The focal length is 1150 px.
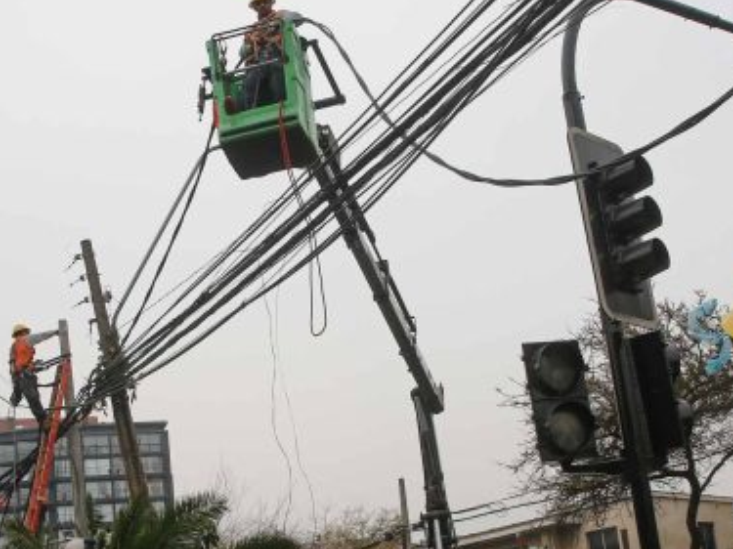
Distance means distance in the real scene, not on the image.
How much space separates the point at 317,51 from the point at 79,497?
9.57 metres

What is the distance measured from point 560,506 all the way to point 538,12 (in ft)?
57.9

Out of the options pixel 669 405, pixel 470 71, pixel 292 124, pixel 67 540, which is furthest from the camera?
pixel 67 540

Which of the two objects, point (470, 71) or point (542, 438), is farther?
point (470, 71)

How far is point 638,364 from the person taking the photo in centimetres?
731

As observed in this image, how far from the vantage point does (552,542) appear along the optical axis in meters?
36.9

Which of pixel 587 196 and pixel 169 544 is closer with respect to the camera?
pixel 587 196

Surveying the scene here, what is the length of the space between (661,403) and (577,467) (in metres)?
0.73

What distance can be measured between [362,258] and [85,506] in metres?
6.68

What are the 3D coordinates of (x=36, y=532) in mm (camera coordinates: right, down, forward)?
(-5013, 3916, 17368)

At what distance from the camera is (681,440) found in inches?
279

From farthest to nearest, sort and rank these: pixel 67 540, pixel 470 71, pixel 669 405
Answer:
1. pixel 67 540
2. pixel 470 71
3. pixel 669 405

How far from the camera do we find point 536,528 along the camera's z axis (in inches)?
1426

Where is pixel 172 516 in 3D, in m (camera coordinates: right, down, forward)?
(-2.54, 3.19, 15.03)

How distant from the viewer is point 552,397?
773 cm

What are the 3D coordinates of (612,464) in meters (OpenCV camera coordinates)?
(1.60, 1.23, 7.38)

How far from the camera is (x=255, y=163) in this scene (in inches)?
543

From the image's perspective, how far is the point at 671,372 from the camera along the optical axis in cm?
729

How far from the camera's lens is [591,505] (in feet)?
80.1

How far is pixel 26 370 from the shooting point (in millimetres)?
20177

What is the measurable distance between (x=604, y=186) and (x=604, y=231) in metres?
0.32

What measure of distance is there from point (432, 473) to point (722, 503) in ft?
83.8

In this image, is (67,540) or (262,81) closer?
(262,81)
